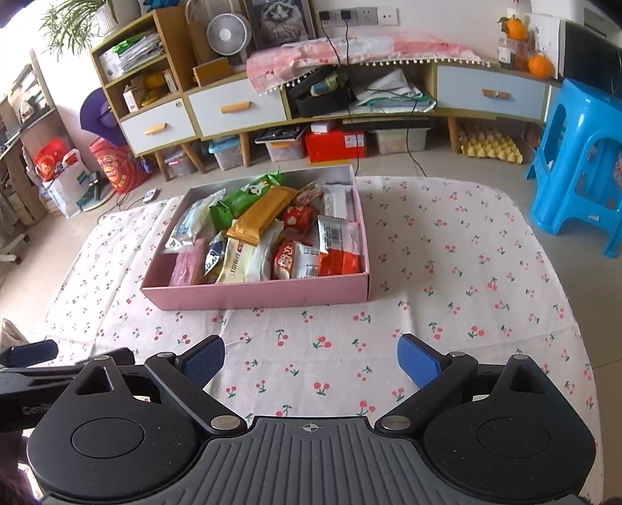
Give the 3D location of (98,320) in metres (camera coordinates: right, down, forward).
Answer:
(-0.306, 0.075, 0.329)

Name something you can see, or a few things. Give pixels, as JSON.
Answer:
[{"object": "blue plastic stool", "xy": [579, 163]}]

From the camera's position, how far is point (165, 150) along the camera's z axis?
1147mm

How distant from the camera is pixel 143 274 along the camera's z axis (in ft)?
1.216

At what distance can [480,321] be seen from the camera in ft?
0.820

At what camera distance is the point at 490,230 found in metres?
0.322

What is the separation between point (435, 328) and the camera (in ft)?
0.839

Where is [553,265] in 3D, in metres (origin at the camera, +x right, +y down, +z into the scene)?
(0.688, -0.008, 0.614)

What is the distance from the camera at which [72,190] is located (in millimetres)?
1269

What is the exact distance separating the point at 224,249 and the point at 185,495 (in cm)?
31.0

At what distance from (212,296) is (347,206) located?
0.649 feet

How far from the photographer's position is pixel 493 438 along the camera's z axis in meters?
0.044

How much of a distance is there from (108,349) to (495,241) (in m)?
0.507

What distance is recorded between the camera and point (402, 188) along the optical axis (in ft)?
1.312

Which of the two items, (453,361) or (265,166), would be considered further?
(265,166)

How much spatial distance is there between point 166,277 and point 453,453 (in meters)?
0.361

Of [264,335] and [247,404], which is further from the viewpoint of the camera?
[264,335]

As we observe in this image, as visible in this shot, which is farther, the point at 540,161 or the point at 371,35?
the point at 371,35
